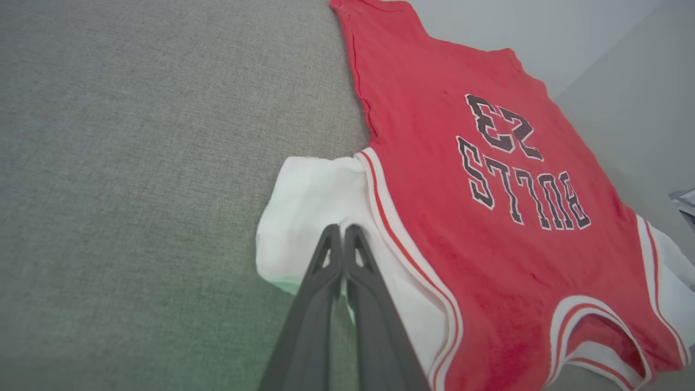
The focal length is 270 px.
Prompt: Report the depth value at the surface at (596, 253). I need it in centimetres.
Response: 23.4 centimeters

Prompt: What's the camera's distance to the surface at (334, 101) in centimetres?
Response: 20.6 centimeters

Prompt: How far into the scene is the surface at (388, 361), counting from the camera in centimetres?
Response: 5.6 centimeters

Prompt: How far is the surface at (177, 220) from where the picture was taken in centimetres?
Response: 13.2 centimeters

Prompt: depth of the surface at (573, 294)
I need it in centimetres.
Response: 19.0 centimeters

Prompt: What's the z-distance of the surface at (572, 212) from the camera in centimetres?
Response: 25.0 centimeters

